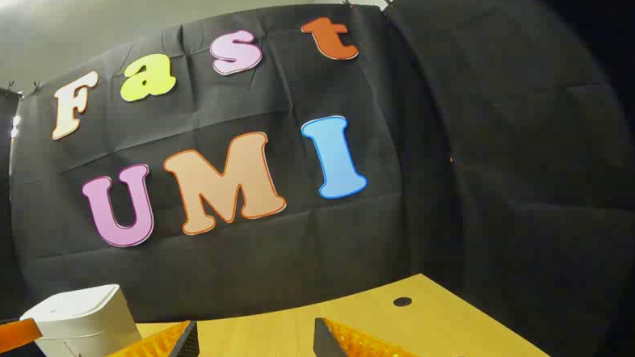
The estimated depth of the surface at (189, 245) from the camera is 728 millimetres.
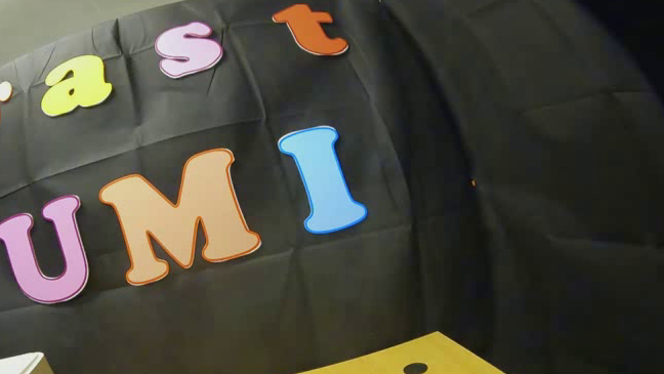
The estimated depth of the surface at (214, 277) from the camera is 699 millimetres.
